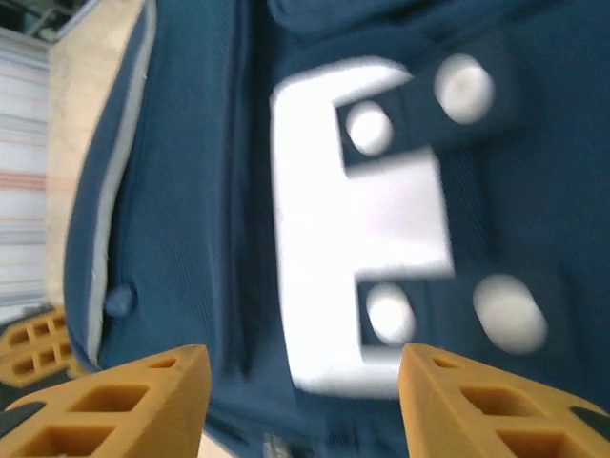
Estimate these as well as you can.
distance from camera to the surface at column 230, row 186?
That's 6 inches.

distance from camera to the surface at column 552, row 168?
That's 4 inches.

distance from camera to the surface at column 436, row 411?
That's 3 inches.

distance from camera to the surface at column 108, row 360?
That's 8 inches.

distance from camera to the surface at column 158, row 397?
That's 3 inches.

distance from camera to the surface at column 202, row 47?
That's 7 inches.

